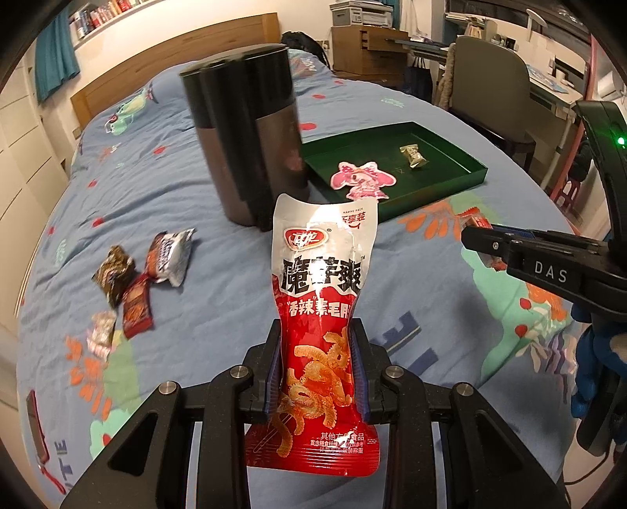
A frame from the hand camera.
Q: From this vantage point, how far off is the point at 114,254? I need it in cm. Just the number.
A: 27.7
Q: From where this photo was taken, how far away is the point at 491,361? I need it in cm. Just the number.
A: 18.8
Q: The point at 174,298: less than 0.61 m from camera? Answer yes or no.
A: Yes
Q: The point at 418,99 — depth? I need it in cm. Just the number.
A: 62.5
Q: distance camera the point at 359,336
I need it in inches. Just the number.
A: 3.9
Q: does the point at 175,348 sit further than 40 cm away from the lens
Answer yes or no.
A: No
